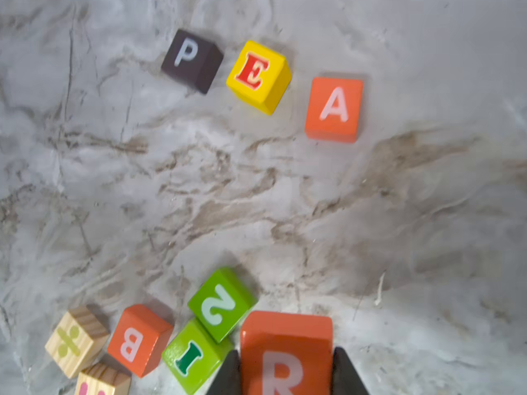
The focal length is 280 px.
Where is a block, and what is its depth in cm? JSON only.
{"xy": [285, 342], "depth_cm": 8.5}
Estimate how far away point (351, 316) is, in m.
0.159
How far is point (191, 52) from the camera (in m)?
0.181
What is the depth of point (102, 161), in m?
0.208
